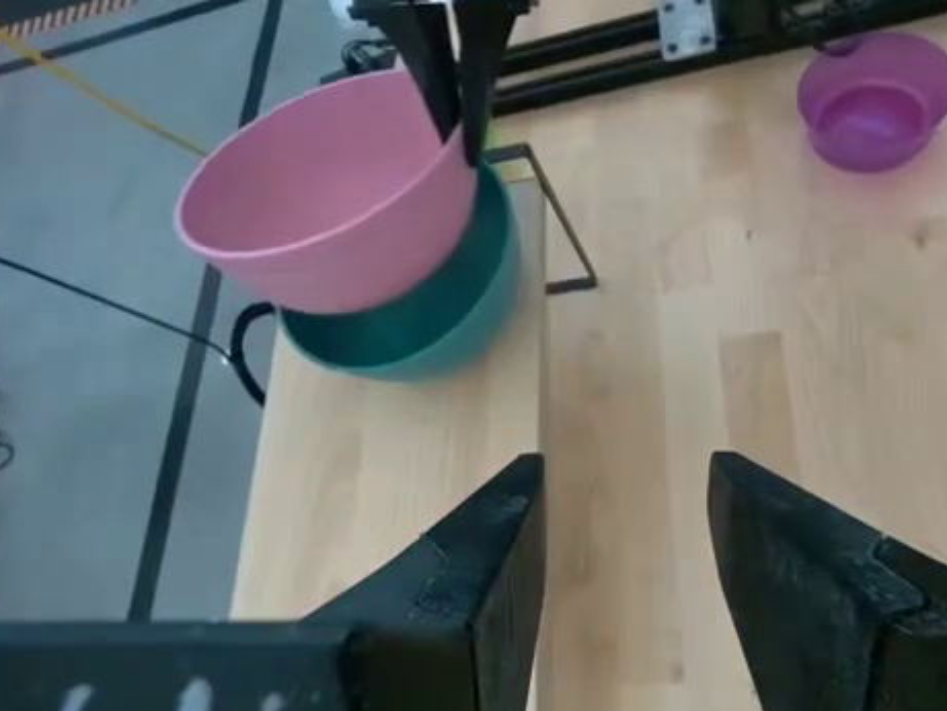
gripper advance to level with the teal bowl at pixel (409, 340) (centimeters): 27
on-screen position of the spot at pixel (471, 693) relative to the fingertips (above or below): below
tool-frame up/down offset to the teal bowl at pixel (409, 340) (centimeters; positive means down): 5
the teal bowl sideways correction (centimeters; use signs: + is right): -10
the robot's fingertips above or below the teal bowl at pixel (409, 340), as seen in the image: below
